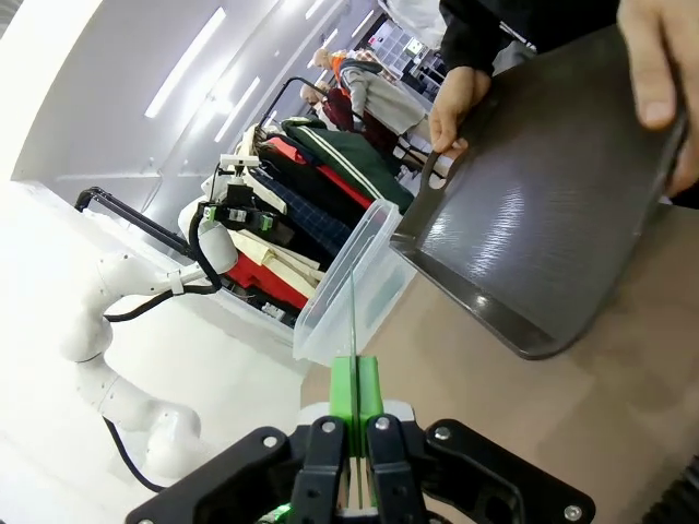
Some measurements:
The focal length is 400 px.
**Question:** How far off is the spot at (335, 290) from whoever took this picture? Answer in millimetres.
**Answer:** About 826mm.

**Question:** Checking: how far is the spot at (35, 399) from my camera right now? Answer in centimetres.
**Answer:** 176.0cm.

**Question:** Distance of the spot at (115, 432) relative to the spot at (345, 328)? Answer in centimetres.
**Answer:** Close to 67.1cm.

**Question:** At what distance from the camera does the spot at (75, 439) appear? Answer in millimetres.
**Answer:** 1817mm.

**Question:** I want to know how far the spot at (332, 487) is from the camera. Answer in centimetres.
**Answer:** Around 8.2cm.

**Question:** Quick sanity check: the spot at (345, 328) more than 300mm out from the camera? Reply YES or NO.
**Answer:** YES.

